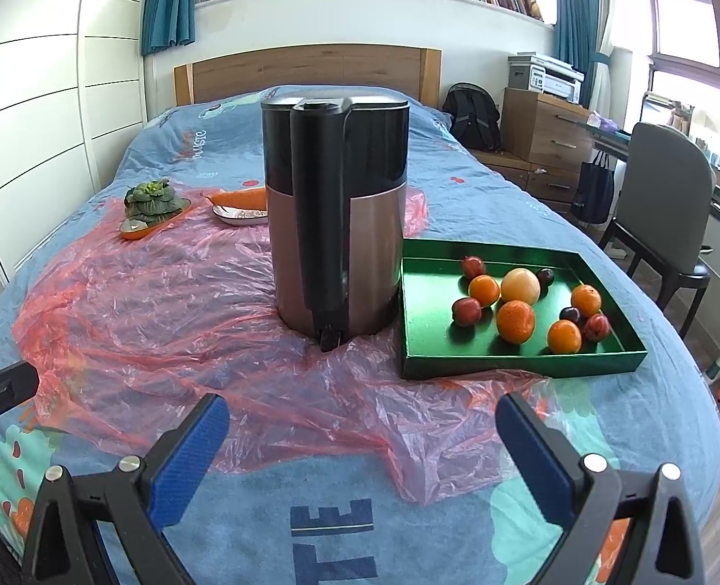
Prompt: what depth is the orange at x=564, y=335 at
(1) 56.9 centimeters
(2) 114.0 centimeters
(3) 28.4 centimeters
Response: (3) 28.4 centimeters

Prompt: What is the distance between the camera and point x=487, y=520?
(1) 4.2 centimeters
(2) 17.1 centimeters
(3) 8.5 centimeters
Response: (2) 17.1 centimeters

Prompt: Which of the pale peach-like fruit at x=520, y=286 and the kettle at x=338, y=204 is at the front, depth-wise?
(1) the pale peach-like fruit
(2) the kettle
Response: (2) the kettle

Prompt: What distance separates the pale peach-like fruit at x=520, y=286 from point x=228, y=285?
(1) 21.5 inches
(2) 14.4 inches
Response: (2) 14.4 inches

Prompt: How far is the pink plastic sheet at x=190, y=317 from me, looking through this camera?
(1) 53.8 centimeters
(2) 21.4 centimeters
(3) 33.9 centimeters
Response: (3) 33.9 centimeters

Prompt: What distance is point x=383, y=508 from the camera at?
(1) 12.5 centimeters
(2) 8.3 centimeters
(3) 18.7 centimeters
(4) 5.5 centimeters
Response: (3) 18.7 centimeters

